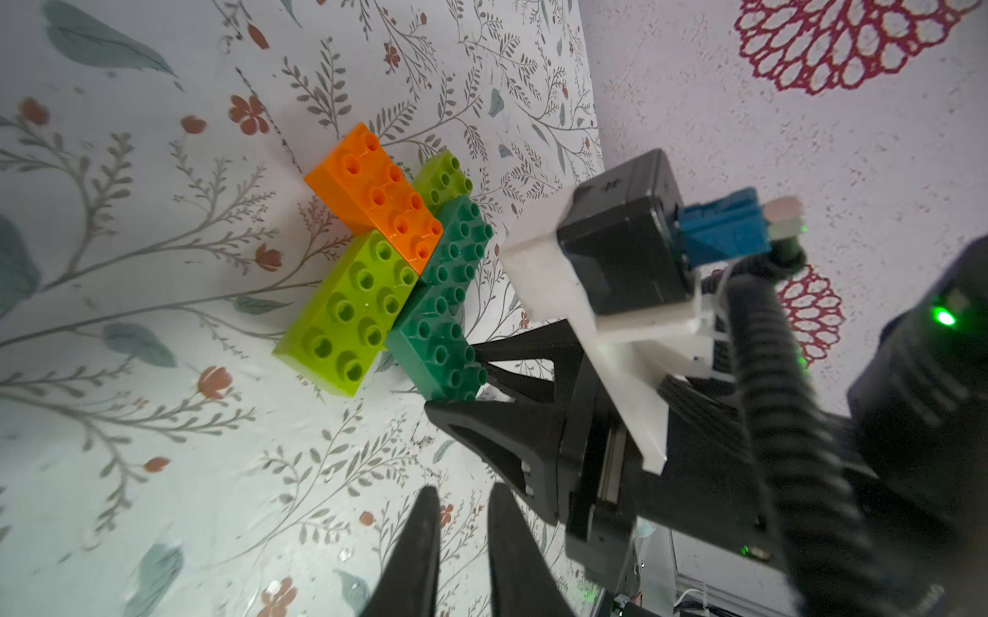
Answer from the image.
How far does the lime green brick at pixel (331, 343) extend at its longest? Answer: 6.4 cm.
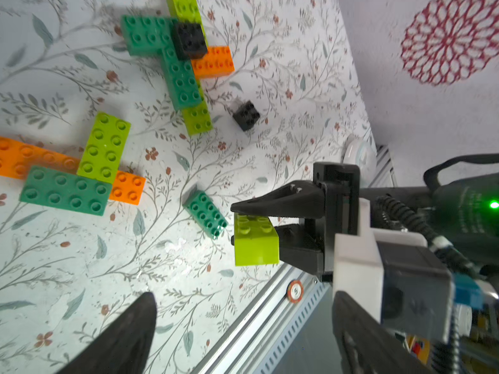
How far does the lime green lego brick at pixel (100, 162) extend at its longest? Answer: 6.5 cm.
